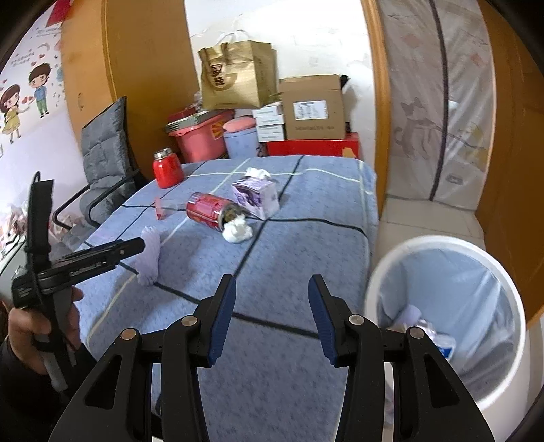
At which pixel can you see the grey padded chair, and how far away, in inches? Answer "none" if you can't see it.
(x=105, y=160), 22.6 inches
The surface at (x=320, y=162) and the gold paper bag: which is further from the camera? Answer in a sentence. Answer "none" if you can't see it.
The gold paper bag is the more distant one.
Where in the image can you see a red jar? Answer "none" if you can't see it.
(x=167, y=168)
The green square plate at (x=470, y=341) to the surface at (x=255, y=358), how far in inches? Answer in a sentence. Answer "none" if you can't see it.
none
